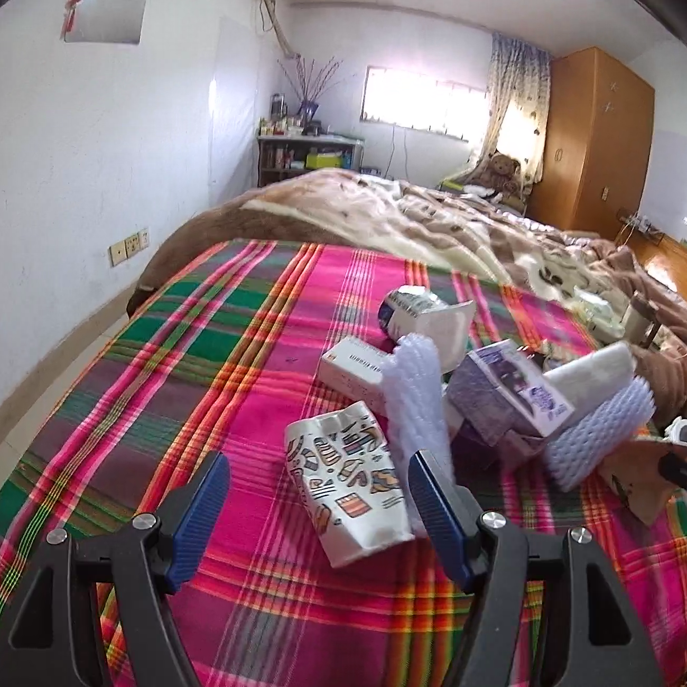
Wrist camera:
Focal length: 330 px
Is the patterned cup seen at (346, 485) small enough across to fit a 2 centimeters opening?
No
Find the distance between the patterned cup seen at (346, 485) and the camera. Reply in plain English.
The estimated depth of the patterned cup seen at (346, 485) from the camera is 146 millimeters.
